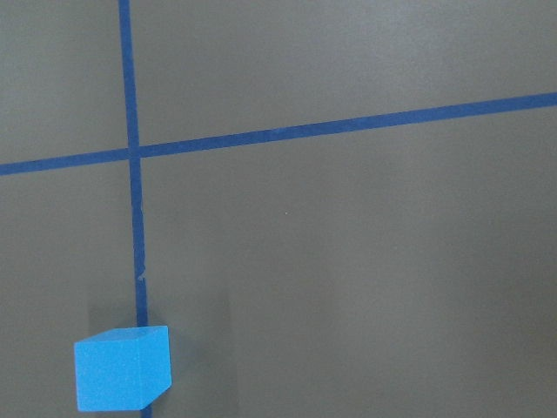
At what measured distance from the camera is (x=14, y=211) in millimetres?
369

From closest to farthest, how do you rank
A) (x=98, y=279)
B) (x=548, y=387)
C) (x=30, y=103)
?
(x=548, y=387) → (x=98, y=279) → (x=30, y=103)

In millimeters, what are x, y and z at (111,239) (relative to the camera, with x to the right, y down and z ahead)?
(-147, 28, 353)

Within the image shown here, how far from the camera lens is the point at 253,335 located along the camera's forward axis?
328 mm

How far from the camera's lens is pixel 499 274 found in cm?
30.5

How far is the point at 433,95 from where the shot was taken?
32.3 centimetres

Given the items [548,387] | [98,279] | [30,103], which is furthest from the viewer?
[30,103]

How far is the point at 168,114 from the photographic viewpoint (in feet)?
1.16

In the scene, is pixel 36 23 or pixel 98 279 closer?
pixel 98 279

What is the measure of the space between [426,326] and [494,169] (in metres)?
0.13

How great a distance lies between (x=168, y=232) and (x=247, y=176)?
8.4 centimetres

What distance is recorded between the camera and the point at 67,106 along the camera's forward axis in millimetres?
369

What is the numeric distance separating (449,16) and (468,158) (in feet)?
0.38

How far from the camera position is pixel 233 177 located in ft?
1.12

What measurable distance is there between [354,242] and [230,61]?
0.618 ft

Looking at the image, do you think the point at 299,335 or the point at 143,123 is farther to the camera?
the point at 143,123

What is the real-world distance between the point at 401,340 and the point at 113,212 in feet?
0.87

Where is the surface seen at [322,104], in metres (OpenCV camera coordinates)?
(0.037, -0.086, 0.335)

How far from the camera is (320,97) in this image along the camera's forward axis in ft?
1.10

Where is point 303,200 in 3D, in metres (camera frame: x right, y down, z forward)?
(0.020, -0.006, 0.331)

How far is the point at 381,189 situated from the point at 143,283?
8.49 inches

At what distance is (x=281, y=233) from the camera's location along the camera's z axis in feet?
1.09
